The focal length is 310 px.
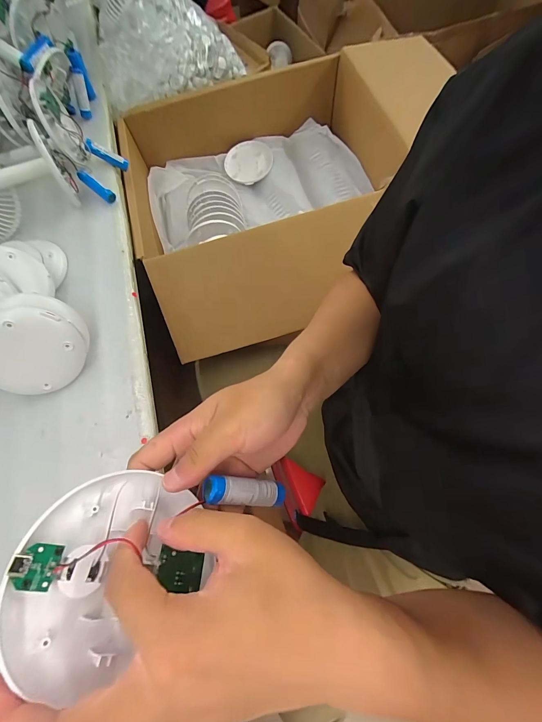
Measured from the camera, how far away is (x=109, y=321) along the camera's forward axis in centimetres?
43.3

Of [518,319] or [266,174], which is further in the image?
[266,174]

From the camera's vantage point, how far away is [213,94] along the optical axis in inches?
25.07

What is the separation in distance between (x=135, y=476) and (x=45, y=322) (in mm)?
263

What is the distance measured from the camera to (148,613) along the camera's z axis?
5.31 inches

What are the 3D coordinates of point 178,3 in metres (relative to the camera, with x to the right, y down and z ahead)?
(-0.202, -0.779, 0.679)

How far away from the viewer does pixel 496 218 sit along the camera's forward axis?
18.1 cm

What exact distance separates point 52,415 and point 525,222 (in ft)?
1.614

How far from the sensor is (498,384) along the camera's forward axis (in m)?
0.196

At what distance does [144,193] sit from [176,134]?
0.725 feet

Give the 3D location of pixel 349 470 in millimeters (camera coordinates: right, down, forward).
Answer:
(104, 145, 412)

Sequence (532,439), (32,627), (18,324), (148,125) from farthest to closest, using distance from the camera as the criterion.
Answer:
(148,125)
(18,324)
(532,439)
(32,627)

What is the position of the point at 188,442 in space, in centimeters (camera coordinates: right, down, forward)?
(-5.7, 5.7, 21.6)

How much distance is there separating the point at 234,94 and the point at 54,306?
0.589m

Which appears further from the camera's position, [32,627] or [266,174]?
[266,174]

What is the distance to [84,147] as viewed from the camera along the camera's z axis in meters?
0.523

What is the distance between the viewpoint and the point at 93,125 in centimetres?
59.5

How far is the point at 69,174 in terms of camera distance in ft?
1.608

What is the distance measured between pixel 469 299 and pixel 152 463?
0.765ft

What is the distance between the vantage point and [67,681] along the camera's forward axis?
5.73 inches

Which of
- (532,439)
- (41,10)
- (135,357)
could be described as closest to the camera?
(532,439)

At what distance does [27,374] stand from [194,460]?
30.0 cm

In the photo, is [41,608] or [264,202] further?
[264,202]
